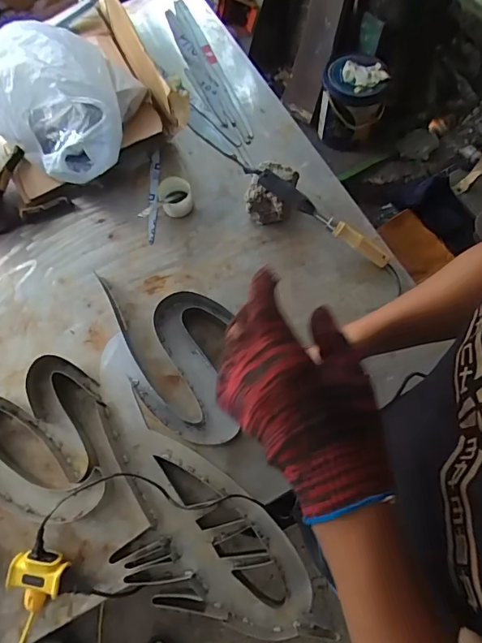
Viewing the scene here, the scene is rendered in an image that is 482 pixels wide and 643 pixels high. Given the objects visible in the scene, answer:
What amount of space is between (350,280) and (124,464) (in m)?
0.54

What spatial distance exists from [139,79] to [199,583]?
3.351 feet

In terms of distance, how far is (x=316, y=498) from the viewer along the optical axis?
0.29 m

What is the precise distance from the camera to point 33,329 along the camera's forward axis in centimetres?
89.2

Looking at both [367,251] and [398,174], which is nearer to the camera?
[367,251]

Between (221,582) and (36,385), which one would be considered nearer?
(221,582)

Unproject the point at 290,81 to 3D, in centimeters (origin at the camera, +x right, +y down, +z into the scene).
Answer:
(21.0, -101.0, 192.3)

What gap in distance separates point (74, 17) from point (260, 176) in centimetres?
71.8

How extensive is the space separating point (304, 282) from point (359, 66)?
1.14 m

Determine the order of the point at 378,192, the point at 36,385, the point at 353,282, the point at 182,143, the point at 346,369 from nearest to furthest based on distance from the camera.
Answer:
1. the point at 346,369
2. the point at 36,385
3. the point at 353,282
4. the point at 182,143
5. the point at 378,192

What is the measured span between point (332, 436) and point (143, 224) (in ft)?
2.58

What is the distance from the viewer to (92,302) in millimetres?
901

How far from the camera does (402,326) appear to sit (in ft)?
1.80

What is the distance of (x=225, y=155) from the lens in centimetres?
101.2

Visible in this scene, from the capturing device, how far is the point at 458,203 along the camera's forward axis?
3.573 ft

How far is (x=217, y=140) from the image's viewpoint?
3.369 feet

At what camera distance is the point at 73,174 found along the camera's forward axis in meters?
0.90

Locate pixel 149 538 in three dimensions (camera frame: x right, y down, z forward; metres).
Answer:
(-0.150, 0.356, 0.749)

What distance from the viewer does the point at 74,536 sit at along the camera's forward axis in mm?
787

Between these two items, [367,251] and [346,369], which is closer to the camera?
[346,369]

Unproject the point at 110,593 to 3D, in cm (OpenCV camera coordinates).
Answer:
(-20.9, 43.7, 73.4)

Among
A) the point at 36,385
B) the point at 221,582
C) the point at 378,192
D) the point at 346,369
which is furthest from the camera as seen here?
the point at 378,192

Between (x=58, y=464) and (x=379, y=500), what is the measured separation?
68.6cm
